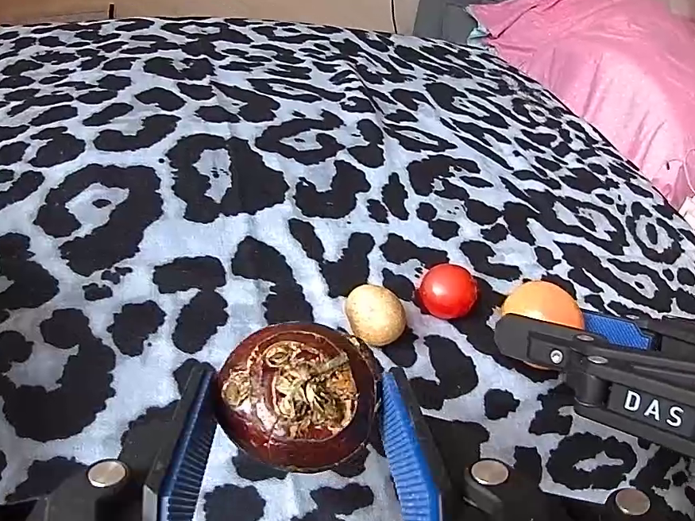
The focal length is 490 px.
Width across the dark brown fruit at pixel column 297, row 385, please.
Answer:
Approximately 3.7 cm.
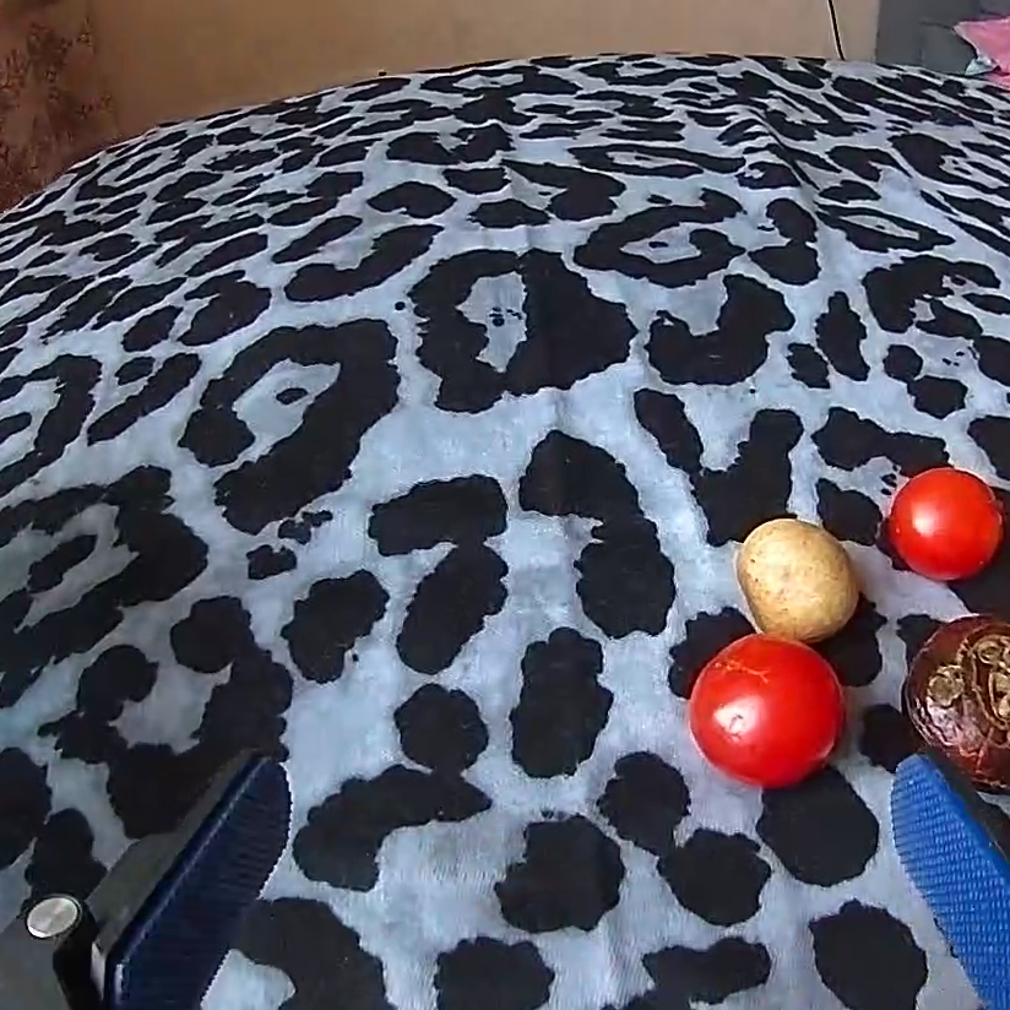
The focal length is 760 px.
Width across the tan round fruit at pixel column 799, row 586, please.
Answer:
Approximately 2.3 cm.
